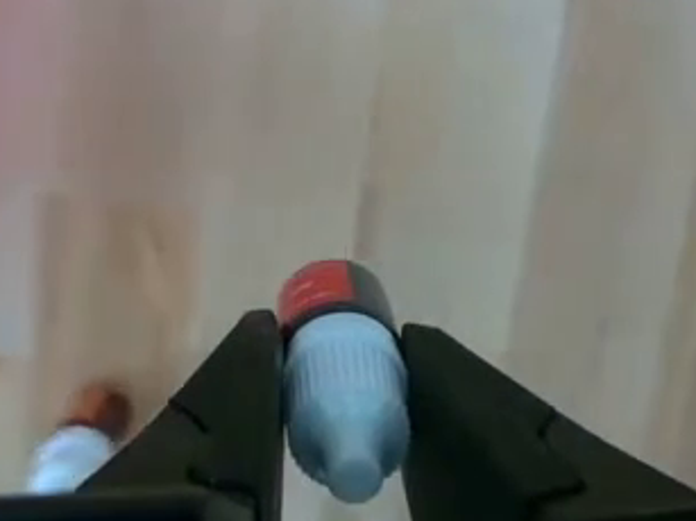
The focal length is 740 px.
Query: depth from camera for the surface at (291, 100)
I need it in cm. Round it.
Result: That's 20 centimetres.
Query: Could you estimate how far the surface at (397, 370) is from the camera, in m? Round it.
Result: 0.09 metres.
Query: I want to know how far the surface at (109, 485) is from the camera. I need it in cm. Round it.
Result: Somewhere near 6 centimetres.
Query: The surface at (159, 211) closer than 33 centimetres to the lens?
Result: Yes
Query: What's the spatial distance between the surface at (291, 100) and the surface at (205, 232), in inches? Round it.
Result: ~2 inches
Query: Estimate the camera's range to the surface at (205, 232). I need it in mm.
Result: 208 millimetres from the camera.
